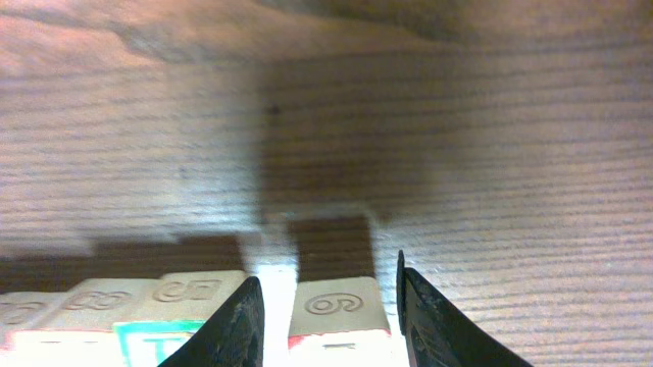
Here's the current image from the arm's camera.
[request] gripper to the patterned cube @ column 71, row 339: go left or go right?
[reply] left
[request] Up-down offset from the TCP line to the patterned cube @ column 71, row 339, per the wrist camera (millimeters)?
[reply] 8 down
